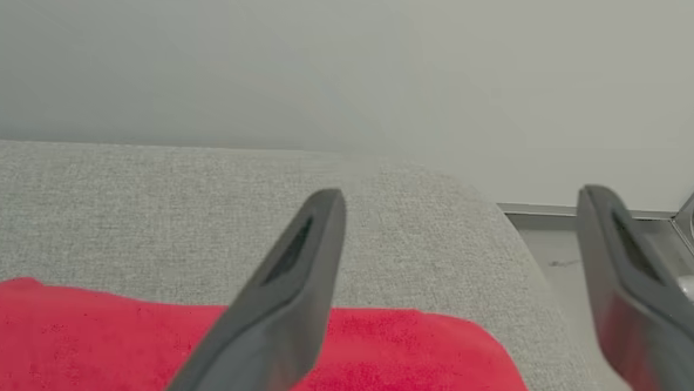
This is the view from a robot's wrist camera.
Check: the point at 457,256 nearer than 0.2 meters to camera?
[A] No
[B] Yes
[A] No
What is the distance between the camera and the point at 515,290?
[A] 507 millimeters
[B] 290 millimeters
[B] 290 millimeters
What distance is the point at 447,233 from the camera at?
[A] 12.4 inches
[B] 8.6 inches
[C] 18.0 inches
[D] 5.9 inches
[A] 12.4 inches
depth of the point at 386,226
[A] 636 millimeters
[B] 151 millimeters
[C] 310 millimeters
[C] 310 millimeters
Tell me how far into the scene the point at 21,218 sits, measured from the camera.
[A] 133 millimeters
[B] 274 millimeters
[B] 274 millimeters
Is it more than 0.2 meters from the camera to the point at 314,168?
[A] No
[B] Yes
[B] Yes
